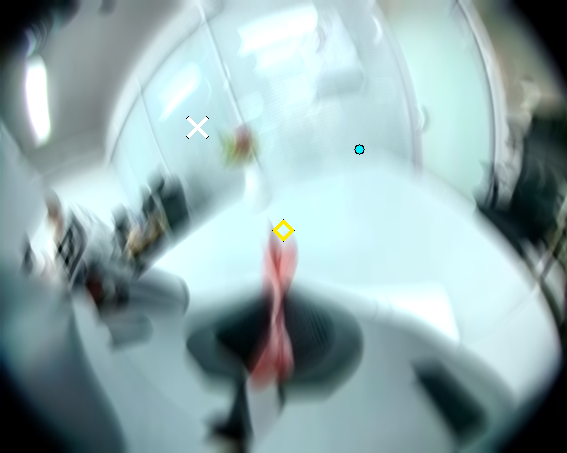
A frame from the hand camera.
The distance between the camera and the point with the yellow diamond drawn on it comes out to 14 inches.
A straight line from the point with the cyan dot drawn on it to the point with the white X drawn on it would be 52 inches long.
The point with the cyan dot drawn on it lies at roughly 30 inches from the camera.
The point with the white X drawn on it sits 37 inches from the camera.
